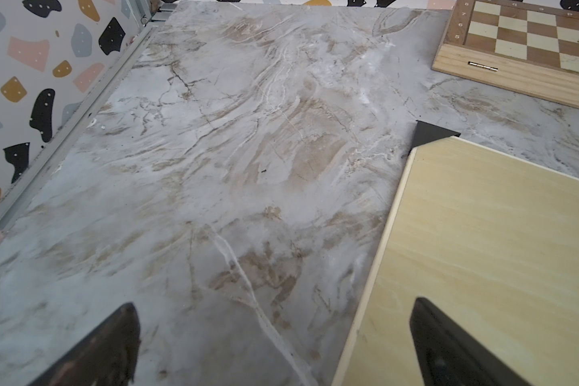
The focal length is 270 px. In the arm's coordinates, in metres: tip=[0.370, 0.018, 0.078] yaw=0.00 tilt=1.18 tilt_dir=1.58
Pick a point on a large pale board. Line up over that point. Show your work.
Large pale board: at (521, 264)
Where the gripper would land: (280, 347)
Offset right in the image: about 0.148 m
Offset up in the image: about 0.039 m
Image right, in the arm's axes = (cos(yaw), sin(yaw)) = (cos(0.00), sin(0.00)) = (1.000, 0.000)
Image up, in the arm's axes = (-sin(yaw), cos(yaw)) = (0.000, 1.000)
Move = offset right * image right + offset up * image up = 0.148 * (1.000, 0.000) + 0.039 * (0.000, 1.000) = (0.148, 0.039) m
Goal = tip + move = (0.370, 0.018) + (0.148, 0.039) = (0.518, 0.057) m
Length of the move = sqrt(0.148^2 + 0.039^2) = 0.153 m
Lined up before moving (within 0.02 m)? 0.153 >= 0.02, so no
